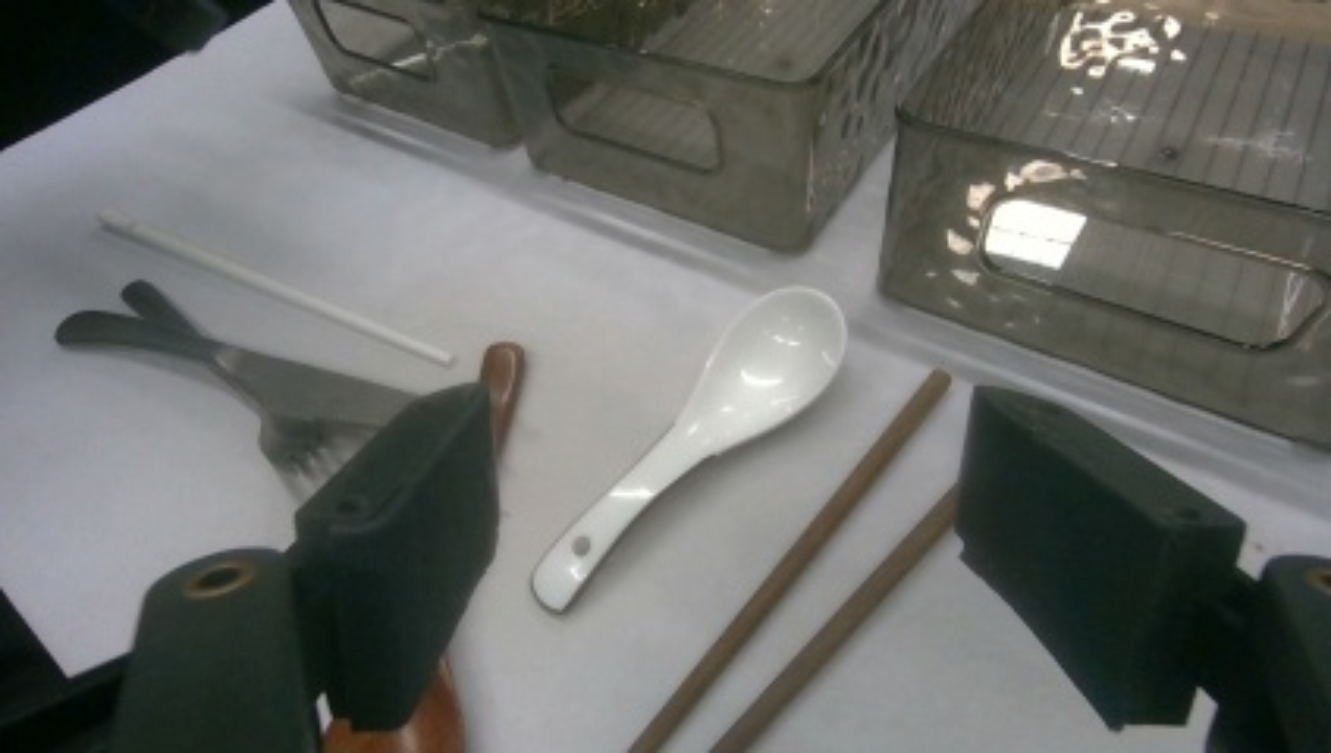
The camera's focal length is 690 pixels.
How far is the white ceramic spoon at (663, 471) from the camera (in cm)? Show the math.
Real size ~ 14.0 cm
Endpoints: (538, 597), (833, 302)
Size in pixels = sqrt((833 - 538)**2 + (597 - 302)**2) = 417 px
Depth = focal length * real size / size in pixels = 690 * 14.0 / 417 = 23.2 cm
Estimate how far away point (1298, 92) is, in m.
0.305
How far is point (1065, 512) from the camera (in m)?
0.078
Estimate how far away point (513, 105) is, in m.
0.310
